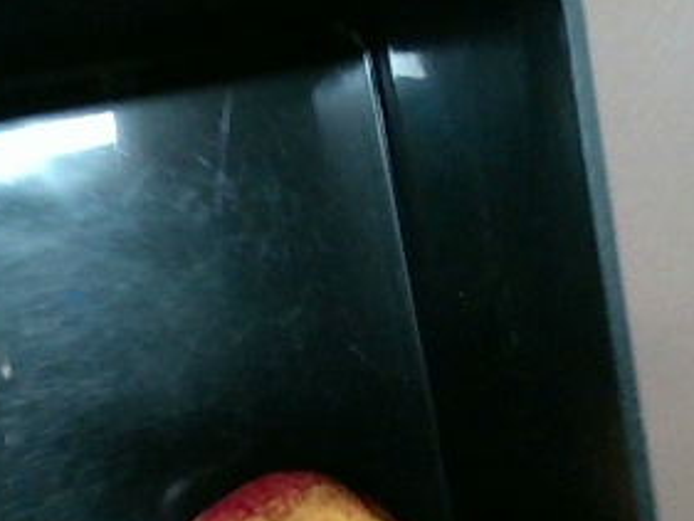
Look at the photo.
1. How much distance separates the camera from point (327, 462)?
roughly 272 mm
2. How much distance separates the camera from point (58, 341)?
roughly 252 mm
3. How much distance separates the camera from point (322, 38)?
roughly 270 mm
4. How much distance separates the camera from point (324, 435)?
roughly 272 mm
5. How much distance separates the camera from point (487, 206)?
roughly 227 mm
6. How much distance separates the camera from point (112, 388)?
roughly 256 mm
